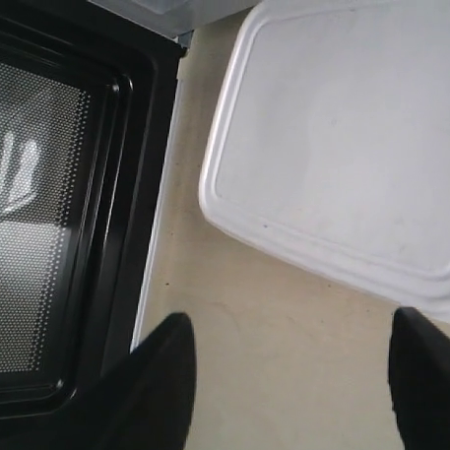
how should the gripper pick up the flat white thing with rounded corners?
Pinch it by its raised rim, since the flat top gives nothing to grab.

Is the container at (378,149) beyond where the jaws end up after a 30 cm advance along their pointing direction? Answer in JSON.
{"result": false}

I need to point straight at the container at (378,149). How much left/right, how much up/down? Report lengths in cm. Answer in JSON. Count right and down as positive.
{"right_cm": 4.1, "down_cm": -2.5}

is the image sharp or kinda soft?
It's a bit soft and grainy, with dull lighting, but the main shapes are still clear.

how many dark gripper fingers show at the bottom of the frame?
two

